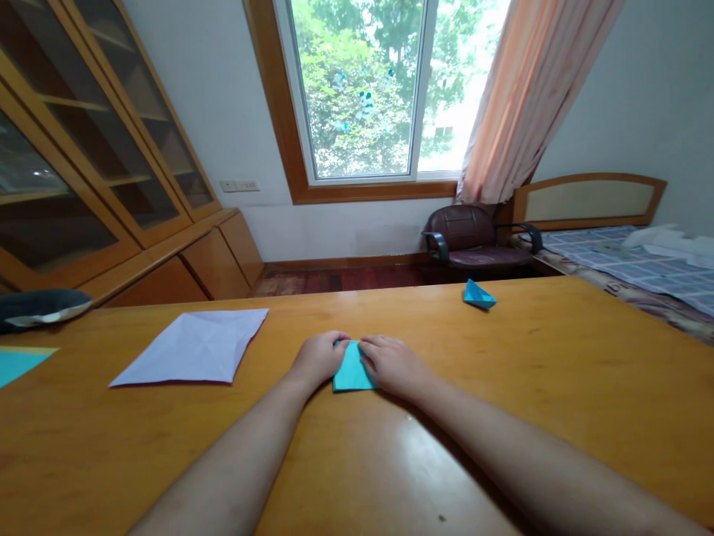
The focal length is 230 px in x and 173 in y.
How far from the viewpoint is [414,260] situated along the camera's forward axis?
6.547ft

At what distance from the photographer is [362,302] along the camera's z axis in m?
0.570

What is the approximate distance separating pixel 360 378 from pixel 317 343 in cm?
10.3

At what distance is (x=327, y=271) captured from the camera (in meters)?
1.960

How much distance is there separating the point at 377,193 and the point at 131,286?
152.9cm

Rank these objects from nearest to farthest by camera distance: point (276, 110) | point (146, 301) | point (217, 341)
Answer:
point (217, 341), point (146, 301), point (276, 110)

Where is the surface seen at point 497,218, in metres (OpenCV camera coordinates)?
(1.057, -0.496, 1.753)

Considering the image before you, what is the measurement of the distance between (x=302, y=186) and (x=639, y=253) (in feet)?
6.723

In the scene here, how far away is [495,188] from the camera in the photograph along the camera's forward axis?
1527 millimetres

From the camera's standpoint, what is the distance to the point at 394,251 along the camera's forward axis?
1.931m

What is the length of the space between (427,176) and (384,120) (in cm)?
475.5

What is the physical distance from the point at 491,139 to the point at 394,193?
0.679 metres

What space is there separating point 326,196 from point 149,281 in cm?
125.0

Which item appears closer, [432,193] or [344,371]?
[344,371]

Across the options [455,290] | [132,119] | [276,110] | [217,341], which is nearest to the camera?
[217,341]

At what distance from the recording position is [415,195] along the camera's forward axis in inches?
67.01

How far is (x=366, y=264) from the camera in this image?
1971 mm

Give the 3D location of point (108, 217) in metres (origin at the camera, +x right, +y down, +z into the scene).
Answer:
(-0.888, -0.239, 0.821)

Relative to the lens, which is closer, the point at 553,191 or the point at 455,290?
the point at 455,290

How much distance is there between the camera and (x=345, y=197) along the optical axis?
1.715m

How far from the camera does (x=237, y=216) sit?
1.559 m

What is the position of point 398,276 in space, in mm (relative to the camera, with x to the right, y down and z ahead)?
(338, 97, 1911)

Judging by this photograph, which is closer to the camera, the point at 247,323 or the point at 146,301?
the point at 247,323
